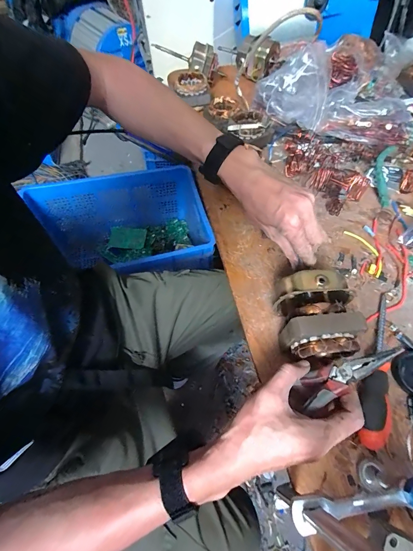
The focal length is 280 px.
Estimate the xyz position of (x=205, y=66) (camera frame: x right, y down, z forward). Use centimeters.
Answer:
(-0.2, -50.1, 66.6)

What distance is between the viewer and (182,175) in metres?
1.116

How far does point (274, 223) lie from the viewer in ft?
1.095

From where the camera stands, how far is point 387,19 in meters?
0.898

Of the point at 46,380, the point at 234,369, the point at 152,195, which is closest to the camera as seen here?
the point at 46,380

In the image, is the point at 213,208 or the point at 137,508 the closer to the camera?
the point at 137,508

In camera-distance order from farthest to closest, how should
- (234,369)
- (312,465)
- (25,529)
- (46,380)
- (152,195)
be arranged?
1. (152,195)
2. (234,369)
3. (46,380)
4. (312,465)
5. (25,529)

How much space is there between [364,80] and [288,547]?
123.6 centimetres

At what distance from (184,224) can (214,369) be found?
642mm

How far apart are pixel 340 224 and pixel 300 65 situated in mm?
324

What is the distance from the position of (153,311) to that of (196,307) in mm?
91

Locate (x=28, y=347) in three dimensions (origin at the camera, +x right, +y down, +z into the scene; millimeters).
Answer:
(-214, 87, 335)

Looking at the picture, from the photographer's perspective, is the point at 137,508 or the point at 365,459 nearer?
the point at 137,508

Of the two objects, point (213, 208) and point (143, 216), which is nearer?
point (213, 208)

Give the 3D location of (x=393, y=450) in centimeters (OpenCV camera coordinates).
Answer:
(20.9, 19.5, 31.1)

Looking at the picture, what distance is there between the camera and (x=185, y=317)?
573 millimetres

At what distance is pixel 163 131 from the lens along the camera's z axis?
0.366 m

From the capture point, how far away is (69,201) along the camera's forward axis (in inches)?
41.59

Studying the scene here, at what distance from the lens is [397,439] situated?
0.316 meters

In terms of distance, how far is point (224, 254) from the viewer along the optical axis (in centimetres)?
45.2

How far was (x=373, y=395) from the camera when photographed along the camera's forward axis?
31.6 centimetres

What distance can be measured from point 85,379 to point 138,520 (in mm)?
229

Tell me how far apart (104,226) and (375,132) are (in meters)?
1.011
